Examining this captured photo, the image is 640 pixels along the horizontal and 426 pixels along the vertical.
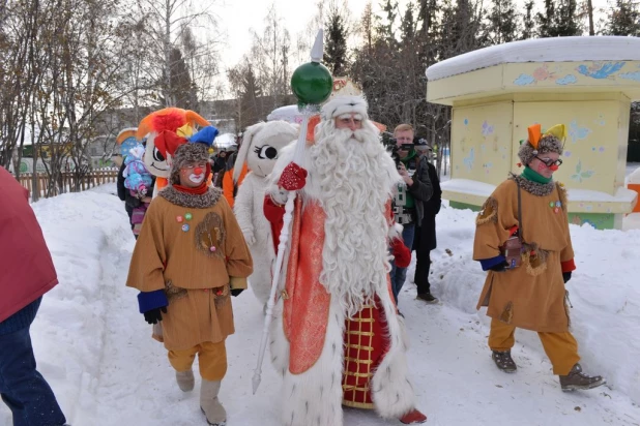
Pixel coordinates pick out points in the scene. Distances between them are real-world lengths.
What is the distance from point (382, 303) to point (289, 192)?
0.95 metres

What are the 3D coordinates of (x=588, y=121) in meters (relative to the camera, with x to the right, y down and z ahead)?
(3.76, -1.28, 6.70)

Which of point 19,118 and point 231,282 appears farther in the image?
point 19,118

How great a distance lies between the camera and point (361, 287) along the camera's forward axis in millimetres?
3055

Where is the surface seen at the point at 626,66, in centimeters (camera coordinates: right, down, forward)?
(391, -187, 611)

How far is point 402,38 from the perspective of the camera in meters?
18.5

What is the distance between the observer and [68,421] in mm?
2760

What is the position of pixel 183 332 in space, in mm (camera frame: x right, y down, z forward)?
(-859, 754, 3021)

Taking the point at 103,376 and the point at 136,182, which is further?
the point at 136,182

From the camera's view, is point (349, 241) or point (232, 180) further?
point (232, 180)

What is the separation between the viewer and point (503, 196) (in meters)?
3.71

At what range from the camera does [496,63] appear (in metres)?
6.41

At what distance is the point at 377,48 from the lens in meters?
19.1

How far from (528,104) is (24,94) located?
376 inches

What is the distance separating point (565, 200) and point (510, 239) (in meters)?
0.57

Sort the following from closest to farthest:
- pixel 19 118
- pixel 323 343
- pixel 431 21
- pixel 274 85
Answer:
pixel 323 343
pixel 19 118
pixel 431 21
pixel 274 85

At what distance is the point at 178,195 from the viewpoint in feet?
10.2

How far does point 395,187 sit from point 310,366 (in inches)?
56.5

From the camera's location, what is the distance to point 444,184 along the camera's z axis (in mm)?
8273

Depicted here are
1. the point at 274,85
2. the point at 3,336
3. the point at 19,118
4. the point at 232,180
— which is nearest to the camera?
the point at 3,336

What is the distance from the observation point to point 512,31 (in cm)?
2353

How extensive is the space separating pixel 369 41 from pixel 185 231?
23.2 meters

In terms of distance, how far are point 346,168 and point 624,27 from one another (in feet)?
86.0
